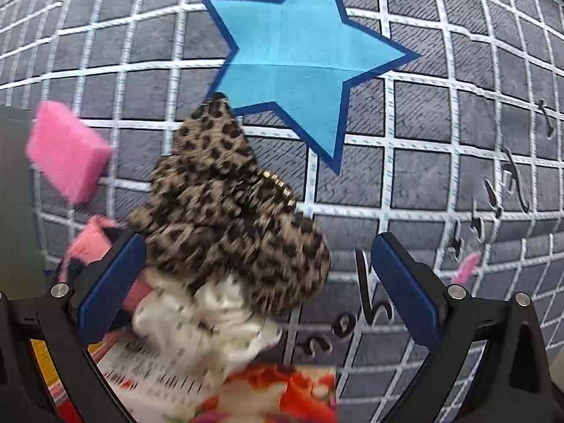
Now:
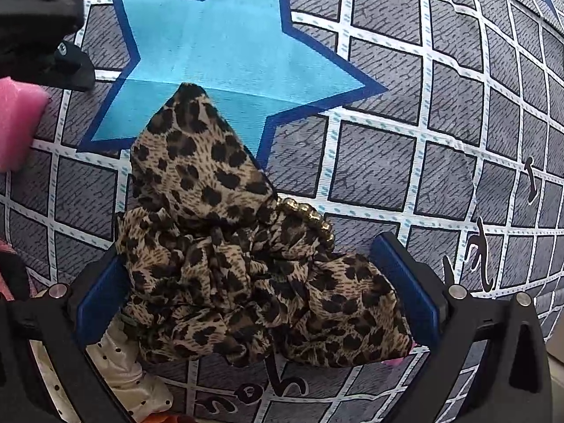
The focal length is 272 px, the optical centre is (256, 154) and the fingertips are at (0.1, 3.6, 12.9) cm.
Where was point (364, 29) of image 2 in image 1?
[398, 14]
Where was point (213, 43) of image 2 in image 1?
[294, 33]
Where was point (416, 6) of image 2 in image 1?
out of view
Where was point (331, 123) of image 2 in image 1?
[387, 82]
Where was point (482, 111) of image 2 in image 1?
[493, 65]
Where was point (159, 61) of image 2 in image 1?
[255, 50]
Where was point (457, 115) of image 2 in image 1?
[475, 69]
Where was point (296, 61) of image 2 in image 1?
[355, 42]
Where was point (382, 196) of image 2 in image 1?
[433, 132]
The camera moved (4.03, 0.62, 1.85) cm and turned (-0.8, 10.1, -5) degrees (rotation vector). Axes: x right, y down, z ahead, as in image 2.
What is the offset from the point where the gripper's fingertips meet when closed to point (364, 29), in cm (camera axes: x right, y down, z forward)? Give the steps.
Match in image 1: (398, 14)
Lens distortion: too large to triangulate
Estimated depth ≈ 11.9 cm
Right of the camera ≈ 5.5 cm
Down from the camera ≈ -6.3 cm
Offset = (right, down, depth) - fingertips = (5.5, -6.3, 11.9) - (0.1, 3.6, 12.9) = (5.4, -9.9, -1.0) cm
Would the fingertips close on that exact spot? no
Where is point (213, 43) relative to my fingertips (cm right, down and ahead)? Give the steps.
Match in image 1: (294, 33)
Lens distortion: too large to triangulate
Estimated depth ≈ 12.1 cm
Right of the camera ≈ -2.1 cm
Down from the camera ≈ -5.3 cm
Offset = (right, down, depth) - fingertips = (-2.1, -5.3, 12.1) - (0.1, 3.6, 12.9) = (-2.2, -8.9, -0.8) cm
Would the fingertips close on that exact spot? no
